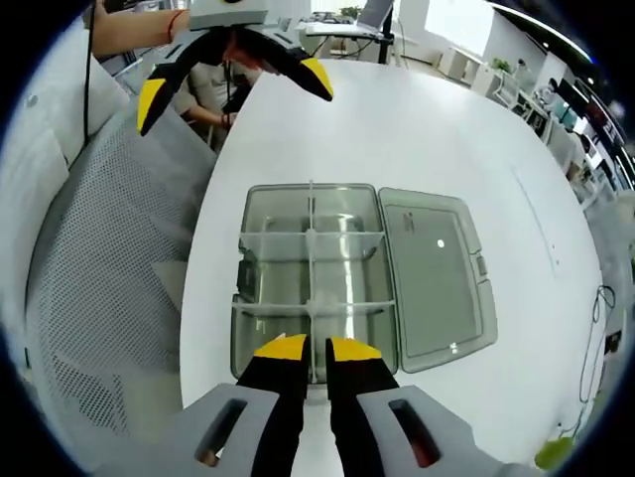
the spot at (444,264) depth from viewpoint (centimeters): 17
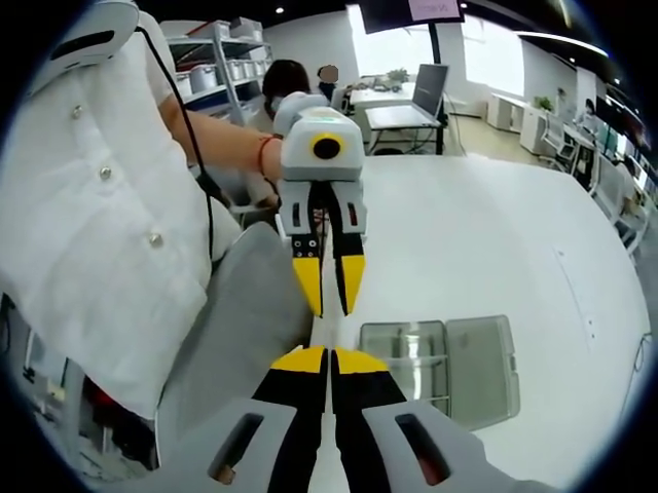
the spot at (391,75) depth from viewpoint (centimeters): 217
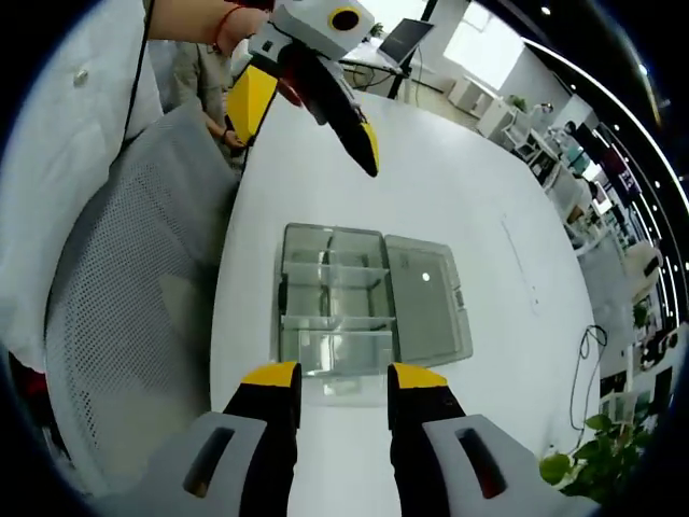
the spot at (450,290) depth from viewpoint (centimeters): 29
